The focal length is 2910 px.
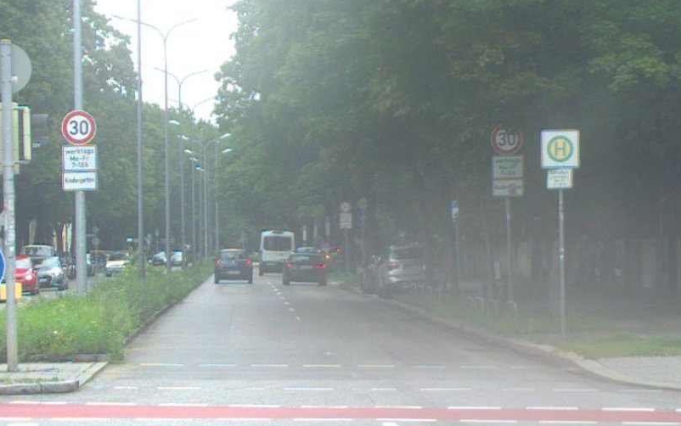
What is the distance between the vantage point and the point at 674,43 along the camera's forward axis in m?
47.1

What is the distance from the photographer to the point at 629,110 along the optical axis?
1922 inches

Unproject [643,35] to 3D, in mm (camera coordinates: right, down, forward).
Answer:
(5019, -2930, 48543)

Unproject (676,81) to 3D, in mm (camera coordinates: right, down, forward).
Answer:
(5899, -2289, 51301)

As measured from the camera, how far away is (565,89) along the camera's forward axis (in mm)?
48079

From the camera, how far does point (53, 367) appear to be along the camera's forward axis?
34.5 meters

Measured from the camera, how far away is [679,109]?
5108cm

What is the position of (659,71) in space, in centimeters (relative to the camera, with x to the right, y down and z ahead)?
(511, -224, 4676)

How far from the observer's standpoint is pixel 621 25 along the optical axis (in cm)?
4707

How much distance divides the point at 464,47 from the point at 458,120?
1053 cm

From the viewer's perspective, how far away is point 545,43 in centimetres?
4740

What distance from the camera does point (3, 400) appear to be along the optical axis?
28149 mm

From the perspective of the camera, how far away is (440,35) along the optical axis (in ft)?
162
